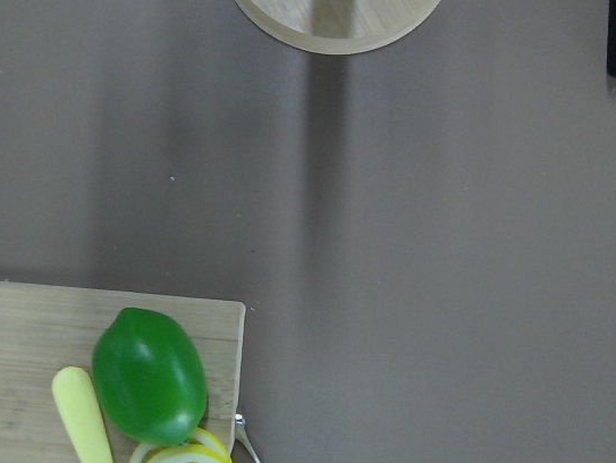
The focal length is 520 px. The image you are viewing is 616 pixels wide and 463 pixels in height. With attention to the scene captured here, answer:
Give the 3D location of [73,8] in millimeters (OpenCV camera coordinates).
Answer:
(-145, -138, 316)

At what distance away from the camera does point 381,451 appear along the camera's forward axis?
1.033 feet

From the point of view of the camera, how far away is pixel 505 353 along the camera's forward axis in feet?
1.049

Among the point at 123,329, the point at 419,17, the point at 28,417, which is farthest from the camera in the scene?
the point at 419,17

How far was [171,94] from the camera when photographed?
0.317 m

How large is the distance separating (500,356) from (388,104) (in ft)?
0.546

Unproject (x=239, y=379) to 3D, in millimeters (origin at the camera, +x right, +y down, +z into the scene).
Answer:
(-41, 88, 312)

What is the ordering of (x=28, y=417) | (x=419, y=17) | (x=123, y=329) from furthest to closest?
(x=419, y=17) > (x=28, y=417) > (x=123, y=329)

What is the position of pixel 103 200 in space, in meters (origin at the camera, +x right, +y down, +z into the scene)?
(-0.124, -0.019, 0.313)

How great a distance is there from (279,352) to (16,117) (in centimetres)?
21.5

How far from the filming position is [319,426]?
0.314 meters

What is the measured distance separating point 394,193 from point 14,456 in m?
0.266

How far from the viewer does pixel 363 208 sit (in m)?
0.320

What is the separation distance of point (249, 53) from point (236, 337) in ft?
0.561

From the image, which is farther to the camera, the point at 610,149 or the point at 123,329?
the point at 610,149

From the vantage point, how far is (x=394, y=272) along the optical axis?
0.319 meters

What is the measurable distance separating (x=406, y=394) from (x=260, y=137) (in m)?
0.178

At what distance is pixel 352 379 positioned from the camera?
31.6 centimetres

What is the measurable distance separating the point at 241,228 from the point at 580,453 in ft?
0.797

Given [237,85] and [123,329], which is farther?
[237,85]

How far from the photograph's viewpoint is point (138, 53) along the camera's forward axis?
0.317 metres

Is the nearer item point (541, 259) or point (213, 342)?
point (213, 342)

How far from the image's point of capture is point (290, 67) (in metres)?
0.321
